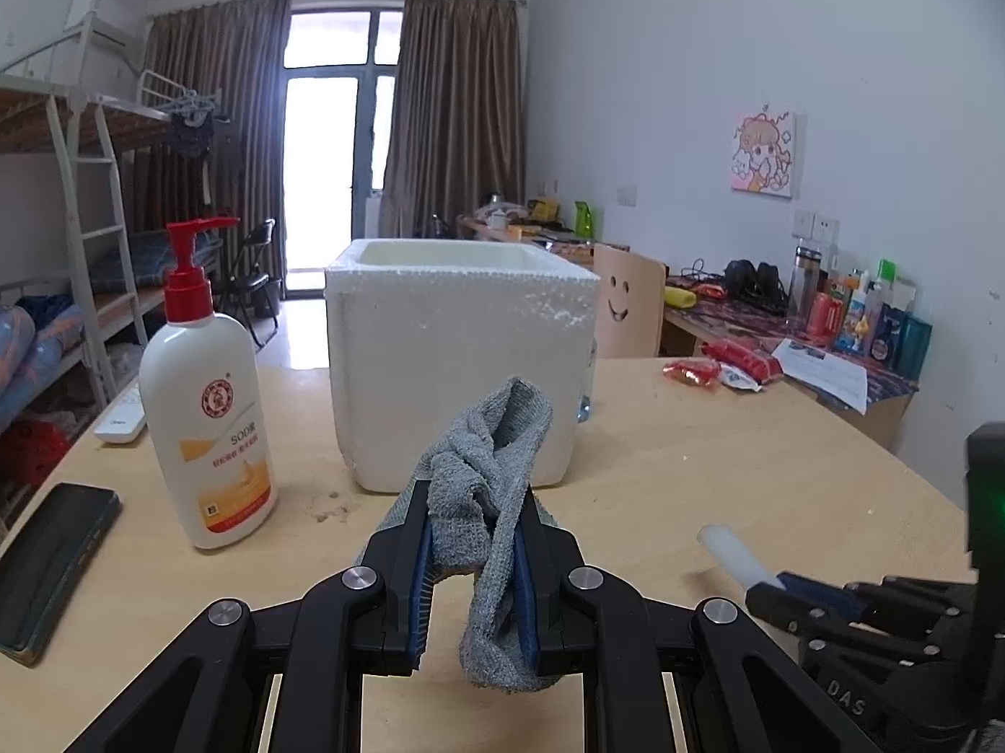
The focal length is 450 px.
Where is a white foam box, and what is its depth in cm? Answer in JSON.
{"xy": [428, 323], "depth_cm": 26.2}
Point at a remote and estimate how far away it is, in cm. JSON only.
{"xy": [124, 417], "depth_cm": 33.1}
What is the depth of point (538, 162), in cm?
309.0
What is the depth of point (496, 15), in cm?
281.6
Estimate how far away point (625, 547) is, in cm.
27.3
